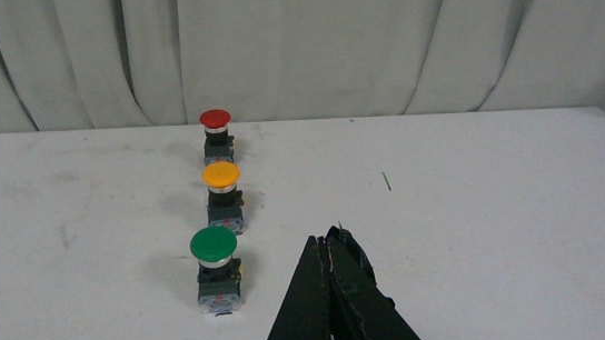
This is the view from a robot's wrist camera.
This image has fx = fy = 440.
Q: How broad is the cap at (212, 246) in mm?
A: 36
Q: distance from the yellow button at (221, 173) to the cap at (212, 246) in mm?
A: 98
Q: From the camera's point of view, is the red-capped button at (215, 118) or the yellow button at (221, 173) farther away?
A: red-capped button
